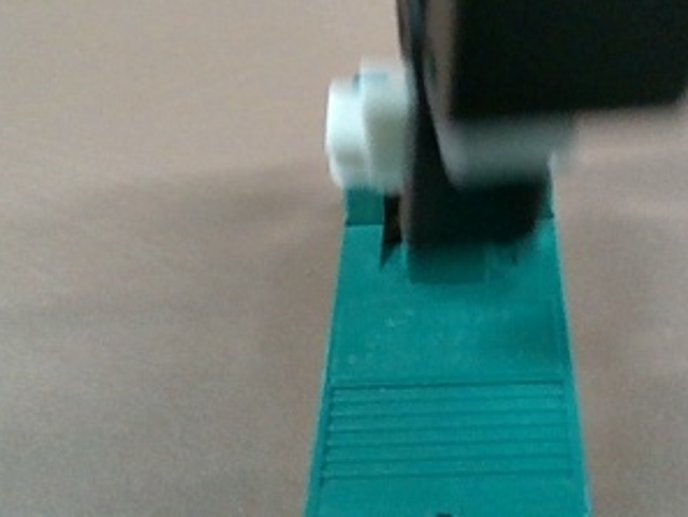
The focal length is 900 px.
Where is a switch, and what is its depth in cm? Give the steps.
Pixel: (450, 437)
Edges: (318, 408), (577, 408)
Span in pixels = 577 - 318 = 259 px
Physical span ~ 4.2 cm
Depth = focal length * physical span / span in pixels = 900 * 4.2 / 259 = 14.6 cm
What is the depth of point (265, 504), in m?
0.17
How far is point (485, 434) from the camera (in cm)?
14.2
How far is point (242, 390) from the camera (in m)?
0.19
